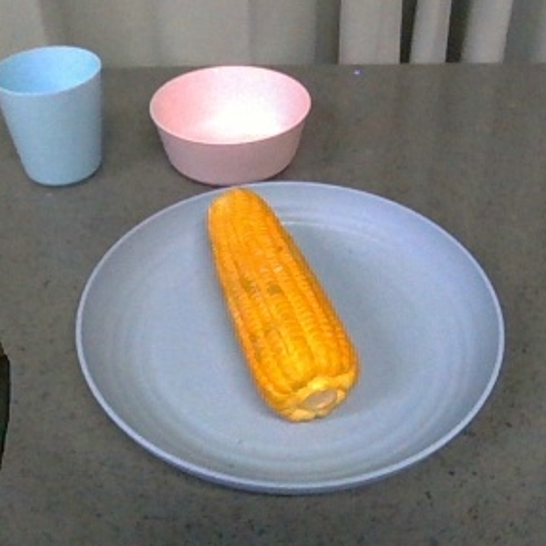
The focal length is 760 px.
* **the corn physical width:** 4.9 cm
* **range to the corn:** 35.2 cm
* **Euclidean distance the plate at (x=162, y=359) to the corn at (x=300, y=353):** 8.7 cm
